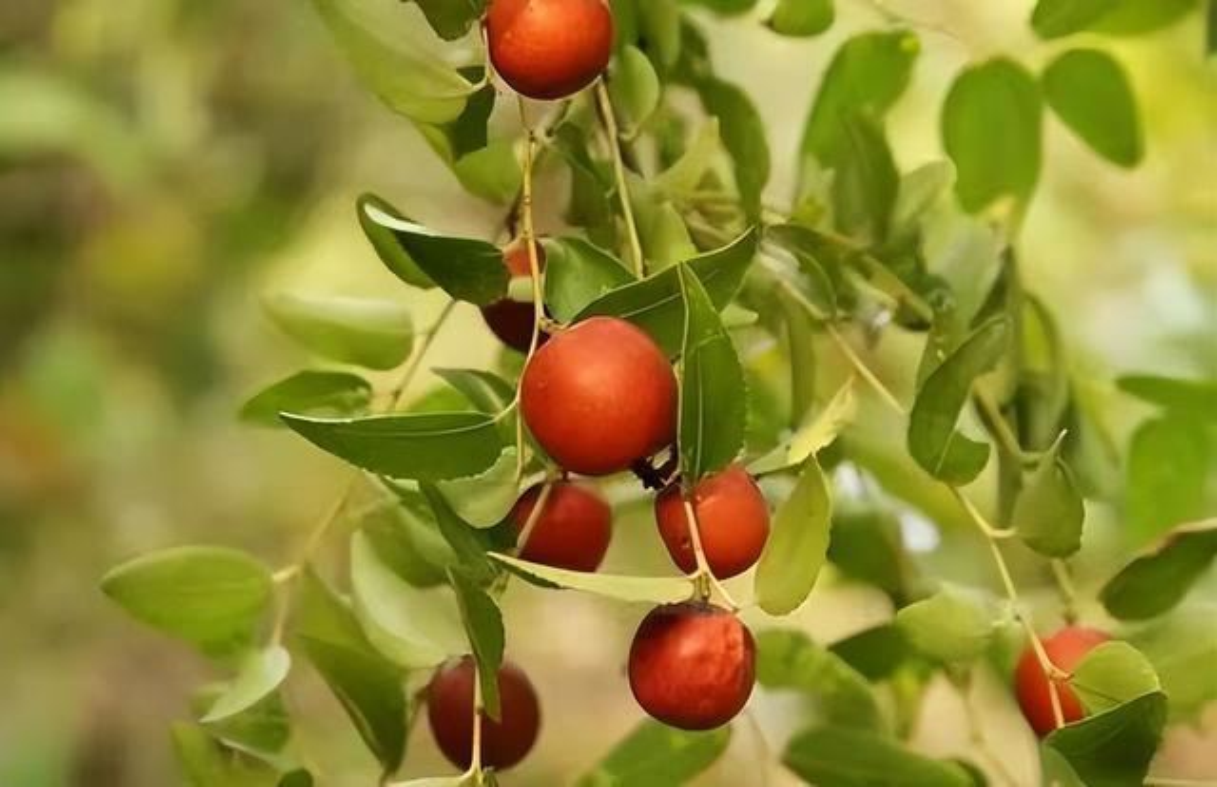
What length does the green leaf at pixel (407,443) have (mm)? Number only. 36
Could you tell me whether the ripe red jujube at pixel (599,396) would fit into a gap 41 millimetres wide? Yes.
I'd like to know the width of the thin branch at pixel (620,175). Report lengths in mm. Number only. 2
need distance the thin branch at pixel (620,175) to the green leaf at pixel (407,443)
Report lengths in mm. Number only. 80
